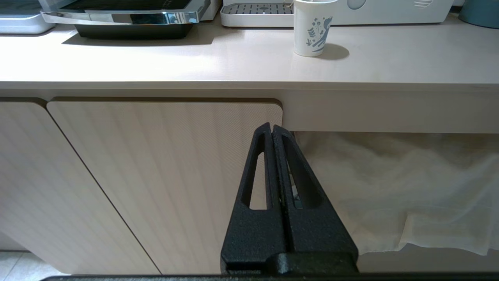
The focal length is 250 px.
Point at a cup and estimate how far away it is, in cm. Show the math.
Position in the image: (312, 11)
Edge pixels: (294, 28), (329, 28)
Size in pixels = 329 - 294 = 35 px
Actual size ≈ 5.8 cm
Distance from the camera = focal length × actual size / size in pixels = 250 × 5.8 / 35 = 41.4 cm
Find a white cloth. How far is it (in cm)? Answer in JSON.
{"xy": [409, 184], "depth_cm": 69.8}
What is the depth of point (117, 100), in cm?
42.2
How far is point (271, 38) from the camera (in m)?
0.513
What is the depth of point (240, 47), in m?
0.487
